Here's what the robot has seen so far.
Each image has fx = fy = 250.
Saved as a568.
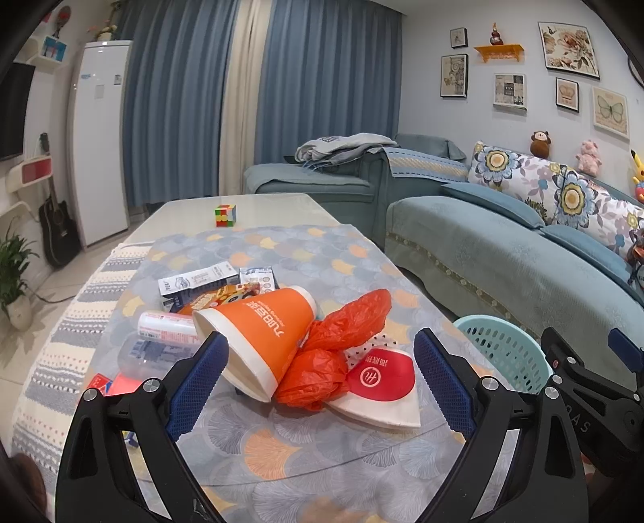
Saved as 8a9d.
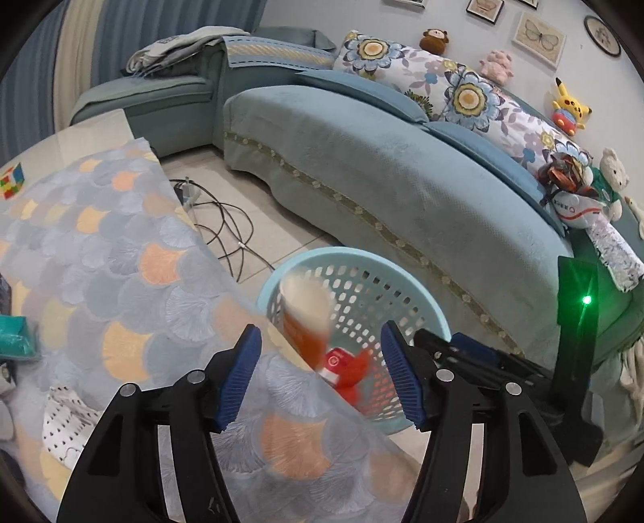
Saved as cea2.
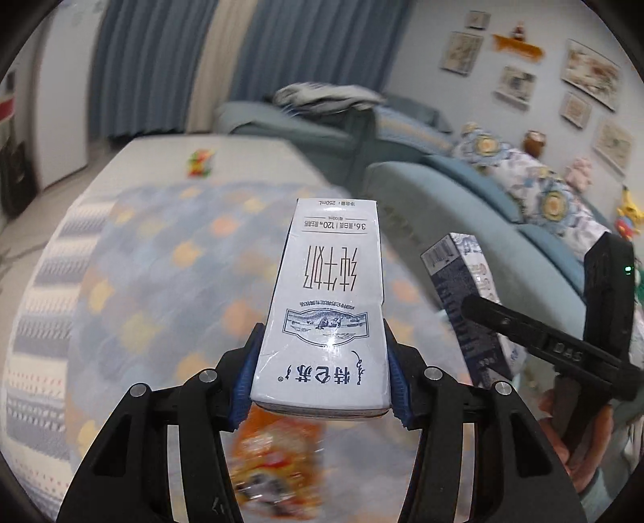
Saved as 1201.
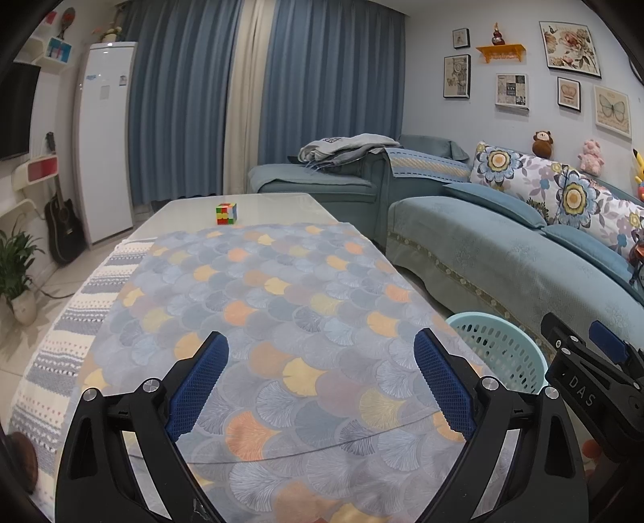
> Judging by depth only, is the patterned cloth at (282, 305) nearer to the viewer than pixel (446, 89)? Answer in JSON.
{"answer": true}
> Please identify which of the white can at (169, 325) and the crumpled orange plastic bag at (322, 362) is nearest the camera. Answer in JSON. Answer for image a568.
{"answer": "crumpled orange plastic bag"}
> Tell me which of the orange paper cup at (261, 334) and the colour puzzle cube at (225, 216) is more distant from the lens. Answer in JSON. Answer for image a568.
{"answer": "colour puzzle cube"}
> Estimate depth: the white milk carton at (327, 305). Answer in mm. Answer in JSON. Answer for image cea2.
{"answer_mm": 111}
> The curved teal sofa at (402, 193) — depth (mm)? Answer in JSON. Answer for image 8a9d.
{"answer_mm": 595}
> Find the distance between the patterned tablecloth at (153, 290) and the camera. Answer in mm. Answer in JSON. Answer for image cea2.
{"answer_mm": 273}
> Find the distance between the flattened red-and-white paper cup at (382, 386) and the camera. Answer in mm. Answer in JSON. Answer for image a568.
{"answer_mm": 211}
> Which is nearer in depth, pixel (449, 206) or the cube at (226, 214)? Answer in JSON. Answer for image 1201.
{"answer": "cube at (226, 214)"}
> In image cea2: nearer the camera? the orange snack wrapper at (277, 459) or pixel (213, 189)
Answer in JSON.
{"answer": "orange snack wrapper at (277, 459)"}
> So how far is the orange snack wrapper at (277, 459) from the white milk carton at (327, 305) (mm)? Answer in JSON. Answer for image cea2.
{"answer_mm": 178}
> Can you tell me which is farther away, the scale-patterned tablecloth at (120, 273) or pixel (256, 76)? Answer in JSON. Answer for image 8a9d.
{"answer": "pixel (256, 76)"}
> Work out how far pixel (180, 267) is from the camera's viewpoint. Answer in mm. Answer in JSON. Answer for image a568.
{"answer_mm": 443}
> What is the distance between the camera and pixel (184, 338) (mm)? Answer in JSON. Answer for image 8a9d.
{"answer_mm": 163}
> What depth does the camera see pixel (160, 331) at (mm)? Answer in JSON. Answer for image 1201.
{"answer_mm": 289}
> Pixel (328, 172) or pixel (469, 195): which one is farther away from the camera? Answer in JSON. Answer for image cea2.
{"answer": "pixel (328, 172)"}
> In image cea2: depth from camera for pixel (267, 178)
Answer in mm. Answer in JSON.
{"answer_mm": 633}
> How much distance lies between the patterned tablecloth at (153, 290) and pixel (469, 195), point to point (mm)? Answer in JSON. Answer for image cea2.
{"answer_mm": 1285}
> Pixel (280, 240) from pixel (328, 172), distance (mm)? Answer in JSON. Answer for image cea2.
{"answer_mm": 1060}
